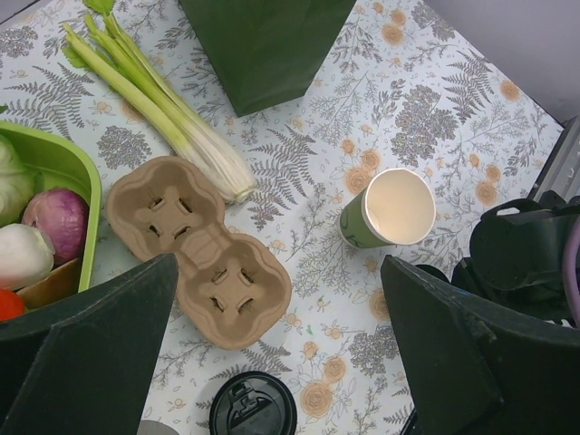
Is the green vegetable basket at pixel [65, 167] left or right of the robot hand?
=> Left, that's it.
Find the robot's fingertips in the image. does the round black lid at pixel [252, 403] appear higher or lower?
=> The round black lid at pixel [252, 403] is lower in the image.
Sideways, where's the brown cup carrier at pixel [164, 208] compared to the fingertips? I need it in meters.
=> For the brown cup carrier at pixel [164, 208]: 0.13 m left.
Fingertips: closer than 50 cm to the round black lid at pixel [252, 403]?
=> Yep
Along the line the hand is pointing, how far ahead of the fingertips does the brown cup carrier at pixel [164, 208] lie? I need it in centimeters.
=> Still 19 cm.
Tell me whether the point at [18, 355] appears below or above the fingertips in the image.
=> The point at [18, 355] appears below the fingertips in the image.
